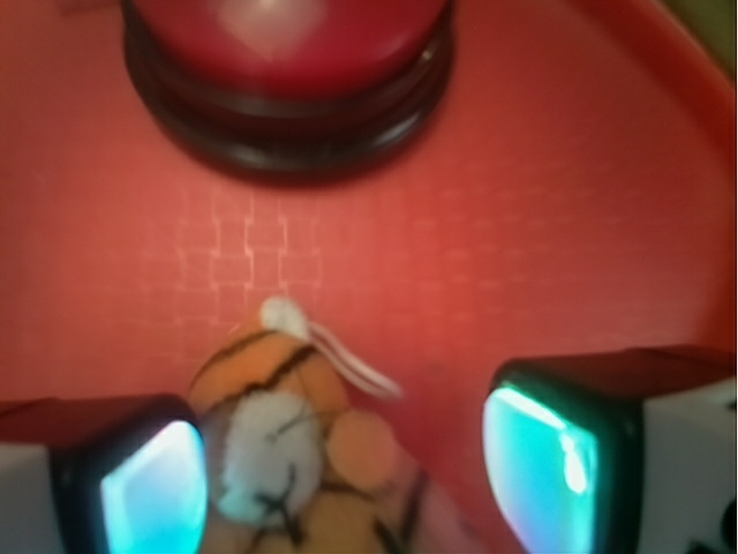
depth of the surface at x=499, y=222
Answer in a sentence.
In this image, the depth of the surface at x=499, y=222 is roughly 10.5 cm.
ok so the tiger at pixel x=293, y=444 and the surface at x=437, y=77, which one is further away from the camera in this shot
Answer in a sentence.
Looking at the tiger at pixel x=293, y=444 and the surface at x=437, y=77, the one further back is the surface at x=437, y=77.
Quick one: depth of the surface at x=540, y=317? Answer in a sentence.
Relative to the camera, the surface at x=540, y=317 sits at a depth of 10.2 cm.
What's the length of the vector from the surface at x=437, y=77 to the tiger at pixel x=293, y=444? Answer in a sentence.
Going straight from the surface at x=437, y=77 to the tiger at pixel x=293, y=444 covers 9.5 cm.
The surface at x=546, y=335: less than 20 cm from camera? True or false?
True.
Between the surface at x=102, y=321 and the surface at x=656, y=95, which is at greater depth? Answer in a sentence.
Of the two, the surface at x=102, y=321 and the surface at x=656, y=95, the farther is the surface at x=656, y=95.
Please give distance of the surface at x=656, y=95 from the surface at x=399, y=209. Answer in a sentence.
Measured point to point, the surface at x=656, y=95 and the surface at x=399, y=209 are 10.6 cm apart.
